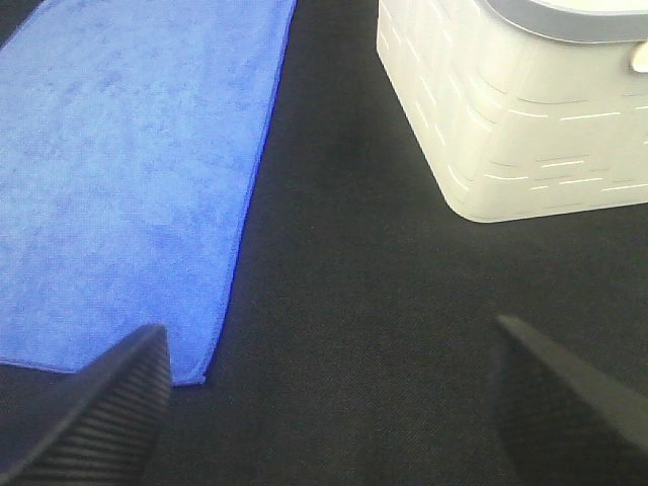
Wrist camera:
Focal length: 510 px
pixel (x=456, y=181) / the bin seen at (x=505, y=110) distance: 92 millimetres
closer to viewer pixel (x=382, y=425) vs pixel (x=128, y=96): pixel (x=382, y=425)
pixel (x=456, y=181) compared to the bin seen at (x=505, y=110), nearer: the bin seen at (x=505, y=110)
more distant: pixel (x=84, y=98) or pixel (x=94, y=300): pixel (x=84, y=98)
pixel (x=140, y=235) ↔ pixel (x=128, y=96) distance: 194 millimetres
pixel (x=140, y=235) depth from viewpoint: 425 millimetres
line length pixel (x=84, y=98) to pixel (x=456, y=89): 384 millimetres
